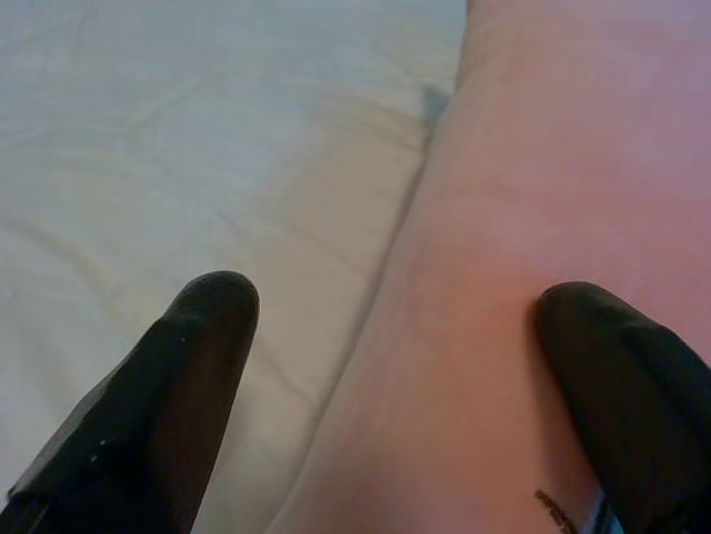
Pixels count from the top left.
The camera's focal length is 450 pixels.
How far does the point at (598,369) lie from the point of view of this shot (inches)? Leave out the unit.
3.1
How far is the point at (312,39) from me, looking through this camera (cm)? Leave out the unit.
36.4
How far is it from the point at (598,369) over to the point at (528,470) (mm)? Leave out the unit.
25
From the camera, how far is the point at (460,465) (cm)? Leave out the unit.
8.7
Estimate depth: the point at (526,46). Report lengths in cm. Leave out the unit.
16.8
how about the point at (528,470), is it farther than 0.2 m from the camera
no
